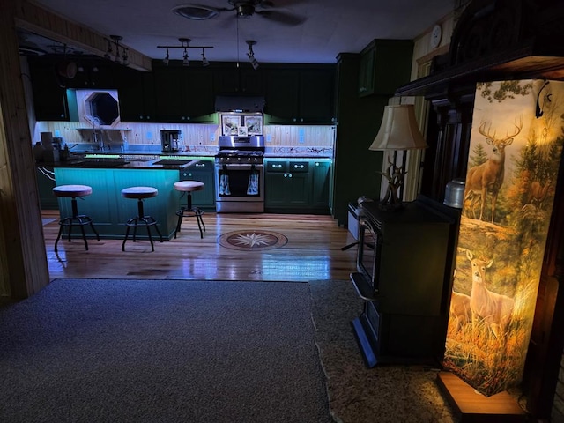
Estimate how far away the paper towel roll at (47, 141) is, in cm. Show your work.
Opposite edges: (46, 131), (46, 149)
True size ~ 21.4 cm
Size in the image = 149 - 131 = 18 px
Focal length ~ 370 px
Depth = focal length * true size / size in the image = 370 * 21.4 / 18 = 439.9 cm
